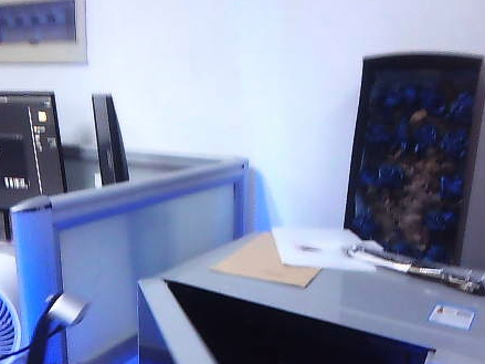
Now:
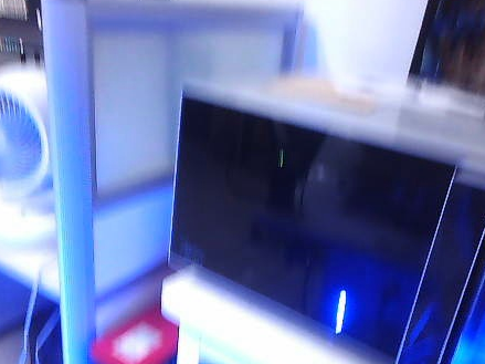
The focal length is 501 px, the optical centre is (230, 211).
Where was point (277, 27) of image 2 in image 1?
[227, 181]
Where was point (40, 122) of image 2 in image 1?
[13, 309]
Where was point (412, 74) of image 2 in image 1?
[349, 218]
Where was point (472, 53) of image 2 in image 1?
[396, 198]
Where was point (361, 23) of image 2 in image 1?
[300, 169]
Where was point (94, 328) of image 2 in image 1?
out of view
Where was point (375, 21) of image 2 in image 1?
[311, 167]
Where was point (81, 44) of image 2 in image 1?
[48, 247]
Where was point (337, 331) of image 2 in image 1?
out of view
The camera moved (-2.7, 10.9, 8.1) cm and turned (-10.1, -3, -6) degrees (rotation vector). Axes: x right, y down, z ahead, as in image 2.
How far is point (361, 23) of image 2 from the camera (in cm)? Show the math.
Match in image 1: (300, 169)
Lens distortion: small
Corrected for the turn = (300, 169) rotated by (10.1, 3, 6) degrees = (338, 86)
Shift in y = 86 - 23 = 63 px
Pixels from centre = 86 - 211 = -125 px
Depth = (focal length * move down - pixels from centre * move ahead) / shift = (501 * 10.9 - (-125) * 8.1) / 63 = (5460.9 - (-1012.5)) / 63 = 6473.4 / 63 = 102.8 cm
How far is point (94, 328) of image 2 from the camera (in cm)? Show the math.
Match in image 1: out of view, so can't triangulate
Estimated depth: about 80.9 cm
